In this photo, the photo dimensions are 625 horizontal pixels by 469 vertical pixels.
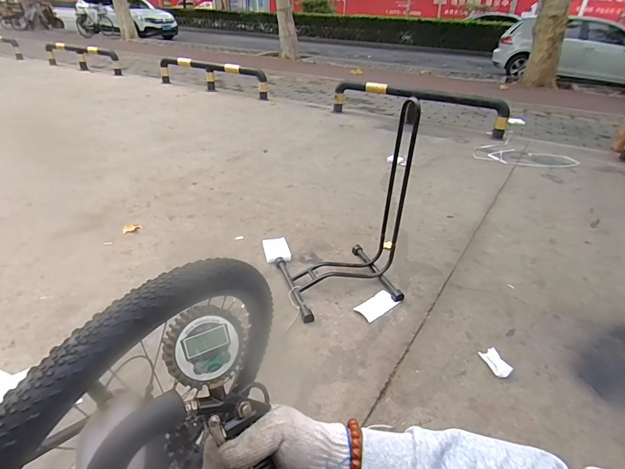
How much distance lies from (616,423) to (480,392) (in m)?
0.387

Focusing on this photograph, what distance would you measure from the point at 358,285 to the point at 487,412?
663mm

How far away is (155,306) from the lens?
0.433 metres

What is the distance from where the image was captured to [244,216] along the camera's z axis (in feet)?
6.763

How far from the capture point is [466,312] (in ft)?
4.765

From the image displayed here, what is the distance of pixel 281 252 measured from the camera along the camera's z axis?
5.579 ft

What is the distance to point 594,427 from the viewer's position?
41.43 inches

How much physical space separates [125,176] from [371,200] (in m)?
1.713

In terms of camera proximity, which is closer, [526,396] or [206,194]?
[526,396]

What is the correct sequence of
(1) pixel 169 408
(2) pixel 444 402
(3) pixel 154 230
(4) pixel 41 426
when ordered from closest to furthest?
(1) pixel 169 408 → (4) pixel 41 426 → (2) pixel 444 402 → (3) pixel 154 230

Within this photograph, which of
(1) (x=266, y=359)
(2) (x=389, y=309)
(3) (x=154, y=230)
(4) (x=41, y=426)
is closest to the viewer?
(4) (x=41, y=426)

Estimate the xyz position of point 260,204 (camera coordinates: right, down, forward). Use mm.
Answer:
(-323, -185, 2197)

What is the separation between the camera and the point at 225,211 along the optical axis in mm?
2117

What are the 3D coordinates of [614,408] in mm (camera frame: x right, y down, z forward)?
(945, 543, 1111)

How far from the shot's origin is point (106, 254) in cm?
170.1

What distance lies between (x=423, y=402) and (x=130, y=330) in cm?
97.0

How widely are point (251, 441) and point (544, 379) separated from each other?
4.016 feet

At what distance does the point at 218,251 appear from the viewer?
1.723 metres

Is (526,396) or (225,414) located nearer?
(225,414)

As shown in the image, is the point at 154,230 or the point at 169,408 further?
the point at 154,230

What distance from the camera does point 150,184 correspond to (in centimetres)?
241.1

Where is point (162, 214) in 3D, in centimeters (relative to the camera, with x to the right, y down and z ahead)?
(-86.5, -11.4, 205.3)

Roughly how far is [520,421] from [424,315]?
463 mm
